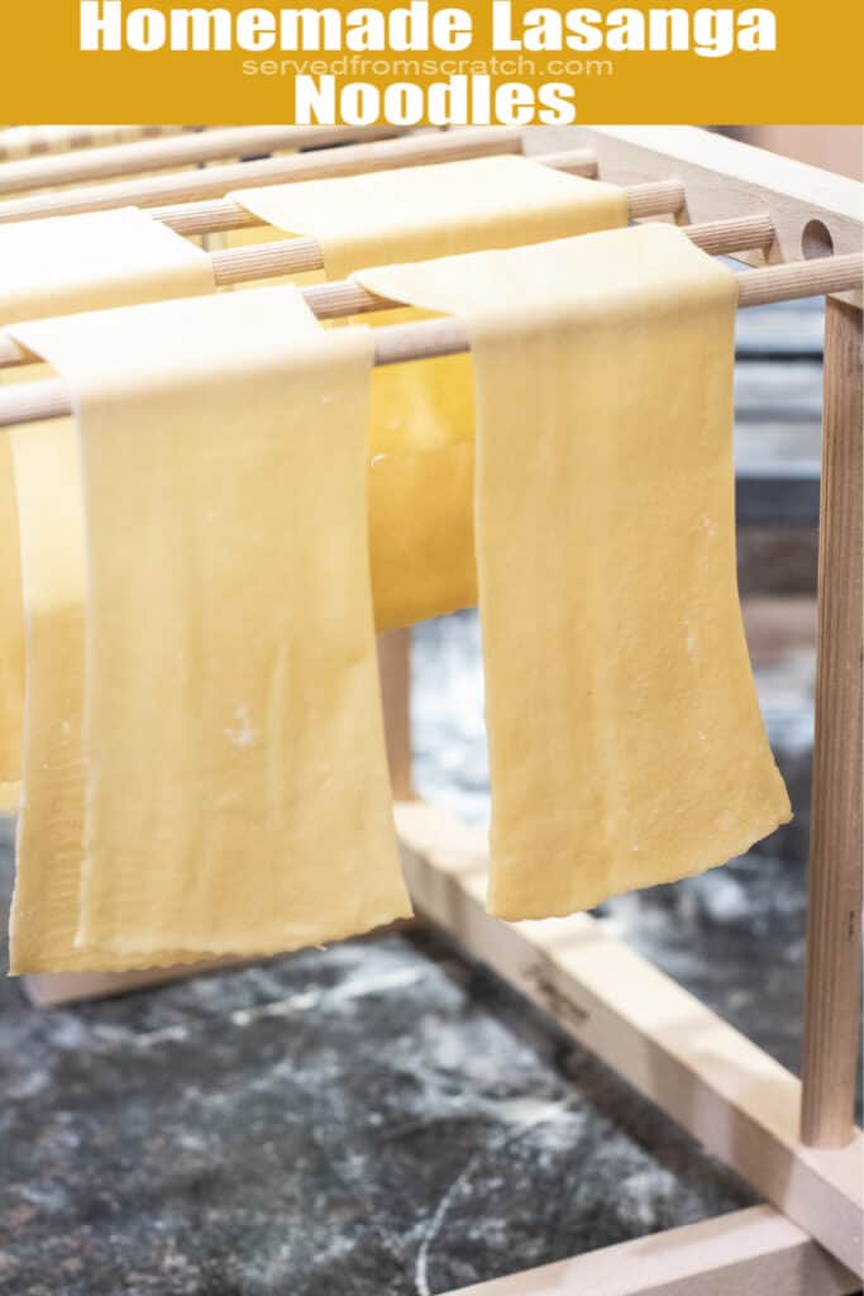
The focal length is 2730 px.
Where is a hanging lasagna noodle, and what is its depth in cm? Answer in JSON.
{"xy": [605, 567], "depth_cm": 99.6}
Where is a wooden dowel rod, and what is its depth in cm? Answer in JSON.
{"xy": [313, 255], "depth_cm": 103.4}
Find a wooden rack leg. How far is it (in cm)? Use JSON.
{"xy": [396, 708], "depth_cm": 152.8}
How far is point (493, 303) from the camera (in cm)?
95.1
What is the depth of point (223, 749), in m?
0.96
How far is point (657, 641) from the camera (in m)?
1.01
